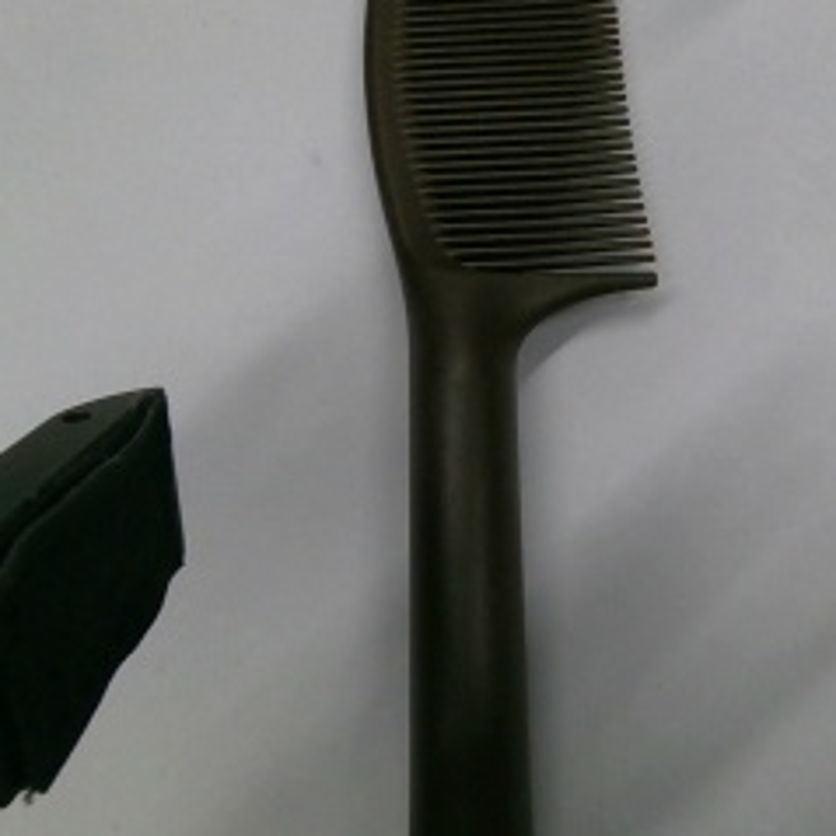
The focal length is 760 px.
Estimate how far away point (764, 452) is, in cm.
13.3
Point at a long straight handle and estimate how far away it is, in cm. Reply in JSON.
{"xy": [473, 785], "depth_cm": 11.7}
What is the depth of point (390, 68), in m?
0.151
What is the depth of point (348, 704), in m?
0.133
